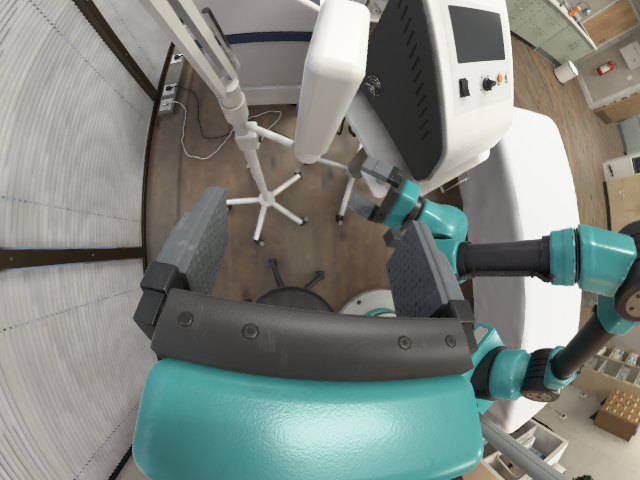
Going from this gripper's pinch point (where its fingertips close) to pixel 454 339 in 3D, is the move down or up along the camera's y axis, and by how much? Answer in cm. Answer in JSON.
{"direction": "down", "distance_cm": 3.7}

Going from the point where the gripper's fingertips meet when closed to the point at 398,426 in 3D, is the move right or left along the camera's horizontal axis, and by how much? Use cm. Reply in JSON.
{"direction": "right", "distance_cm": 2.1}

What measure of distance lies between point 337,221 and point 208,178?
2.484 feet

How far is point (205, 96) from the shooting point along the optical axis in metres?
1.26

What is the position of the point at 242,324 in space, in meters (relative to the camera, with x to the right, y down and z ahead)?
(-0.020, 0.022, 0.060)

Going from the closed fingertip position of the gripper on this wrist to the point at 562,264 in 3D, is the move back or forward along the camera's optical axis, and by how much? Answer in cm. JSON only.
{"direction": "forward", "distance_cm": 7.6}

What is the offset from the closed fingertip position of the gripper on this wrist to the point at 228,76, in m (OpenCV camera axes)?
(-0.125, -0.223, 0.147)

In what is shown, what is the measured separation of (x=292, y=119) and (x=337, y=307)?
3.653 ft

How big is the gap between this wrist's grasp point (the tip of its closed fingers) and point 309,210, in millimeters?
1221

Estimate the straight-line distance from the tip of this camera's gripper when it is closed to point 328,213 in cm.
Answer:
123.4

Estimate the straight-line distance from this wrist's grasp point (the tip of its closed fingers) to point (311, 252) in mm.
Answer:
1210

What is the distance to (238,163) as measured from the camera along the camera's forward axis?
50.77 inches

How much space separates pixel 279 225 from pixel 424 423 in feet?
4.26

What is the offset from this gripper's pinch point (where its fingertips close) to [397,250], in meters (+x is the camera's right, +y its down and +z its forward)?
(0.046, 0.011, 0.005)

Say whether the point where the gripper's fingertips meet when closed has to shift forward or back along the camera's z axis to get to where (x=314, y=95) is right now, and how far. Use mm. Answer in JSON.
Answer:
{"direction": "forward", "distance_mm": 39}

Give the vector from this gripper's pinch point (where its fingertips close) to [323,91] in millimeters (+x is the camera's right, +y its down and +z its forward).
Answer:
(5, -106, 32)

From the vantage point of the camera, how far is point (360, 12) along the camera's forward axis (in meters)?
0.14

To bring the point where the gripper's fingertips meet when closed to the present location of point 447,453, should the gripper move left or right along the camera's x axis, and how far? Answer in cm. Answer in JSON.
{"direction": "right", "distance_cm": 3.5}

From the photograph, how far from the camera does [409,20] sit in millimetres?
292

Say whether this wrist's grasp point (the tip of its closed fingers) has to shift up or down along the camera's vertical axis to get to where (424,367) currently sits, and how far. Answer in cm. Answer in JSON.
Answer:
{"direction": "down", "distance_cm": 4.1}
